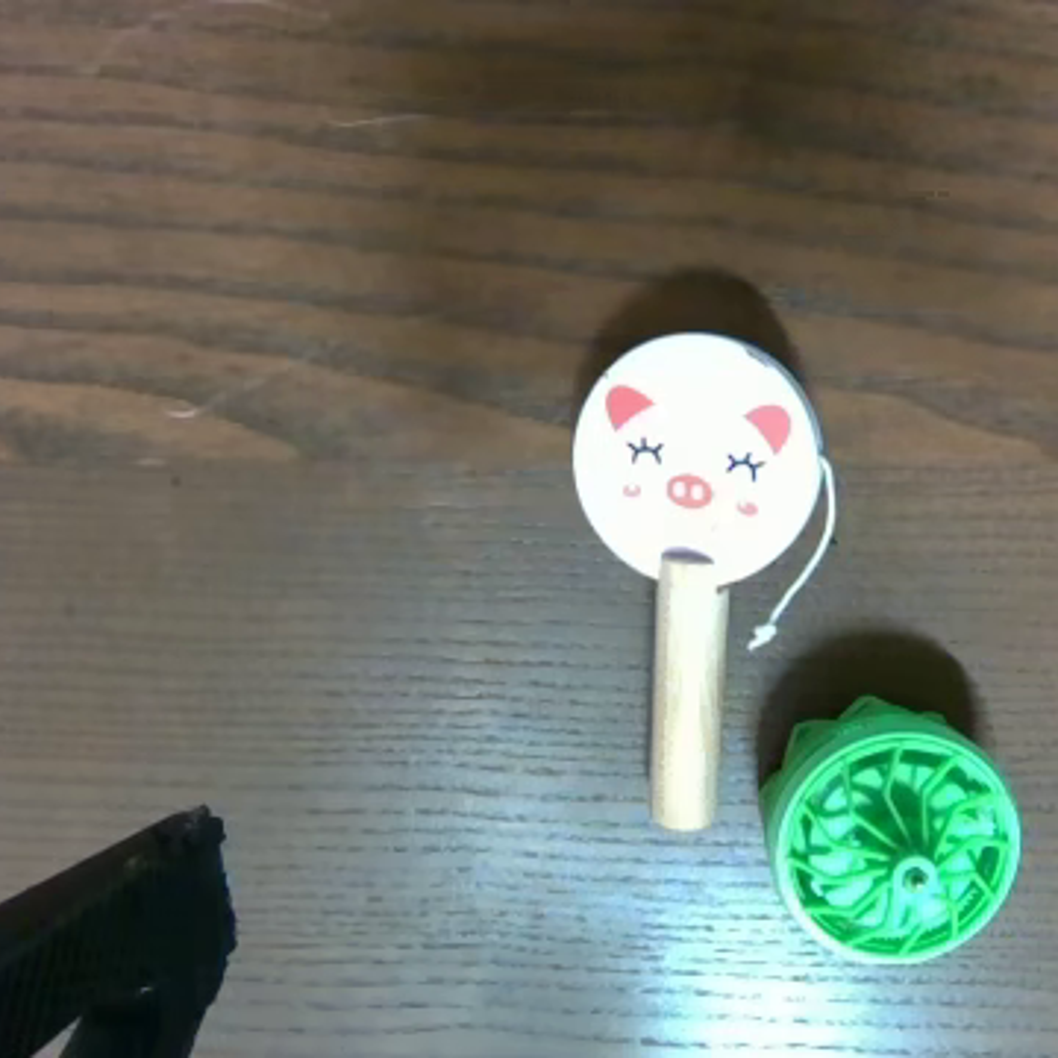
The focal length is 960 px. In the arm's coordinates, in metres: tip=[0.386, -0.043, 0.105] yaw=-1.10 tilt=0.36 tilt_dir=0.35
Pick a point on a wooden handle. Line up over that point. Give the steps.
Wooden handle: pixel (695, 601)
Where the gripper would land: (641, 630)
Gap right in the picture ≈ 0.010 m
Gap up in the picture ≈ 0.011 m
Picture right, in the arm's axes = (cos(yaw), sin(yaw)) = (cos(-1.10), sin(-1.10)) = (0.454, -0.891)
Picture up, in the arm's axes = (-sin(yaw), cos(yaw)) = (0.891, 0.454)
Move = gap right · picture right + gap up · picture up = 0.010 · (0.454, -0.891) + 0.011 · (0.891, 0.454) = (0.014, -0.004) m
Goal = tip + move = (0.386, -0.043) + (0.014, -0.004) = (0.400, -0.047) m
Distance to move = √(0.014² + (-0.004)²) = 0.015 m
Lined up before the move (within 0.02 m)? 0.015 < 0.02, so yes
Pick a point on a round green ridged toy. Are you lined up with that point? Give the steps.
Round green ridged toy: pixel (889, 809)
Where the gripper would land: (641, 630)
Gap right in the picture ≈ 0.049 m
Gap up in the picture ≈ -0.031 m
Picture right, in the arm's axes = (cos(yaw), sin(yaw)) = (cos(-1.10), sin(-1.10)) = (0.454, -0.891)
Picture up, in the arm's axes = (-sin(yaw), cos(yaw)) = (0.891, 0.454)
Move = gap right · picture right + gap up · picture up = 0.049 · (0.454, -0.891) + (-0.031) · (0.891, 0.454) = (-0.005, -0.058) m
Goal = tip + move = (0.386, -0.043) + (-0.005, -0.058) = (0.381, -0.101) m
Distance to move = √((-0.005)² + (-0.058)²) = 0.058 m
Lined up (within 0.02 m)? 0.058 ≥ 0.02, so no
